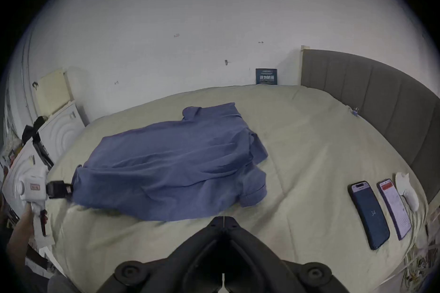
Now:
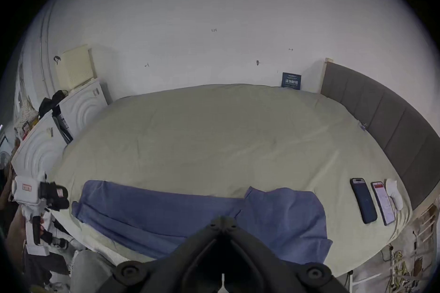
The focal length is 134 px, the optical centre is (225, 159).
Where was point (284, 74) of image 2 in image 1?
[257, 70]
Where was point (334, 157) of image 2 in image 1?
[321, 157]
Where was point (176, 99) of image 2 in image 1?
[140, 114]
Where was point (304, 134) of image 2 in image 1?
[276, 131]
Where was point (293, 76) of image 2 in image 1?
[268, 71]
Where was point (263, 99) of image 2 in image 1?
[231, 98]
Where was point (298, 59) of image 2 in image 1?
[270, 52]
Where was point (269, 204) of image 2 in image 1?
hidden
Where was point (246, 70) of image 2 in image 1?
[215, 72]
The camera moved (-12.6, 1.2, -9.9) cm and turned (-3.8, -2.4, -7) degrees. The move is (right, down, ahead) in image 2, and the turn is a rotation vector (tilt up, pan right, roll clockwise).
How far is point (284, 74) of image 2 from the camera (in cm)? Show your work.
In image 1: (257, 70)
Lens distortion: too large to triangulate
Depth ≈ 91.3 cm
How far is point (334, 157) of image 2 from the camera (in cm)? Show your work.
In image 1: (321, 157)
Lens distortion: too large to triangulate
Depth ≈ 35.1 cm
